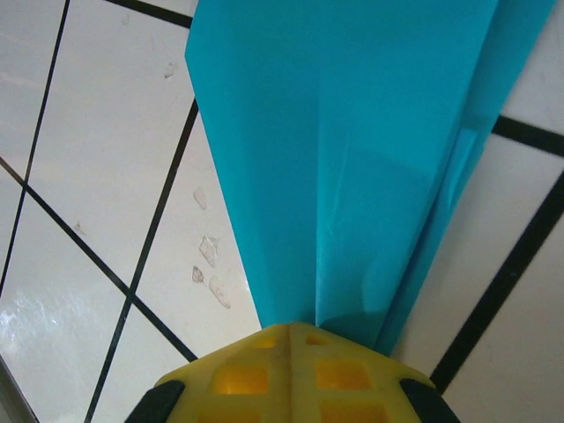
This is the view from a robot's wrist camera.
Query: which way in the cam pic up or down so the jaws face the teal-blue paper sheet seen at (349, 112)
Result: Up
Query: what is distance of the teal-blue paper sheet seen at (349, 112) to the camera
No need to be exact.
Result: 8 cm
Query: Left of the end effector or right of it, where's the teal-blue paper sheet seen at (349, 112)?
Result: Right
